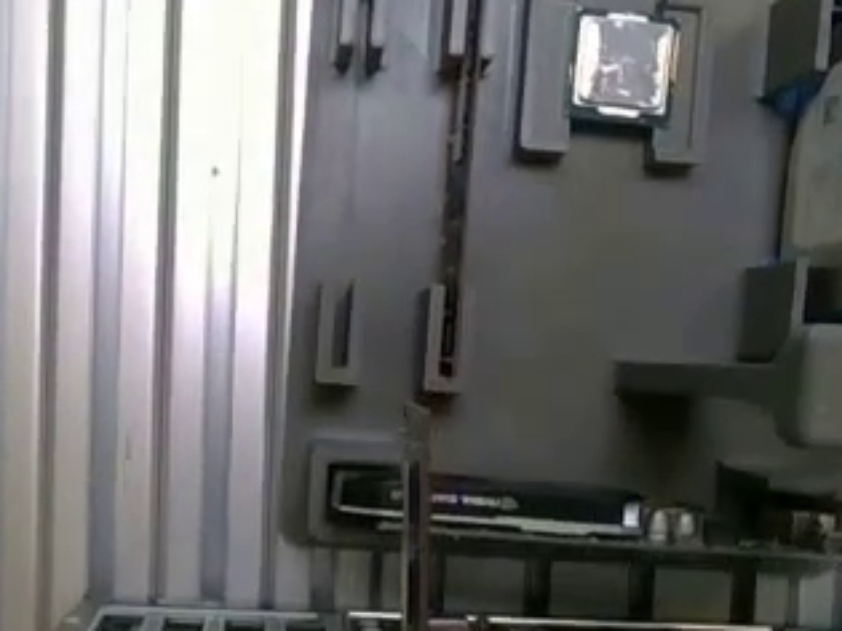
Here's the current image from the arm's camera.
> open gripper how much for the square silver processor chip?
34 mm
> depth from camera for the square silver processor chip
354 mm
